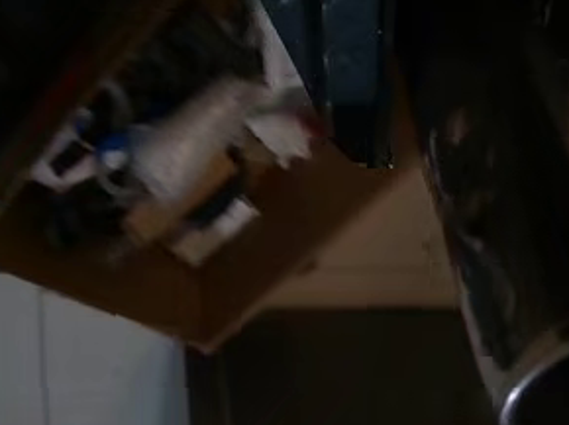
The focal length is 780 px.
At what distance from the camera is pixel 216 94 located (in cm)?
77.8

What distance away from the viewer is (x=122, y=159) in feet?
2.692

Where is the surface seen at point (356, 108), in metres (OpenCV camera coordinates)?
(0.007, -0.011, 0.081)

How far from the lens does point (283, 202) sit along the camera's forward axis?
35.70 inches

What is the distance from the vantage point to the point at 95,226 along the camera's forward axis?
0.845 meters

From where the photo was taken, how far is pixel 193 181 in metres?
0.802

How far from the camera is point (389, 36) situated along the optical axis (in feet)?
0.242

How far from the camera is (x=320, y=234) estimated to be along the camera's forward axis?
2.731 ft

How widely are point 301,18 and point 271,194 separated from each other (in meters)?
0.854

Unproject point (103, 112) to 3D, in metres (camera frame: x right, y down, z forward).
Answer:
(-0.179, -0.098, 0.801)

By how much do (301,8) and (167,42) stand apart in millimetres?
681

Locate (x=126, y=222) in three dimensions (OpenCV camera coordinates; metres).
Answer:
(-0.165, 0.012, 0.840)

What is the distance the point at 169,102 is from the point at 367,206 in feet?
0.733

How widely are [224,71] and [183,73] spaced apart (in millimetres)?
45

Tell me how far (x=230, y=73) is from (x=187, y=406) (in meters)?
0.433

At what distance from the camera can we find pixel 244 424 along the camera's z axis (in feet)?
3.196

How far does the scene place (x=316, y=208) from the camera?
0.855 m
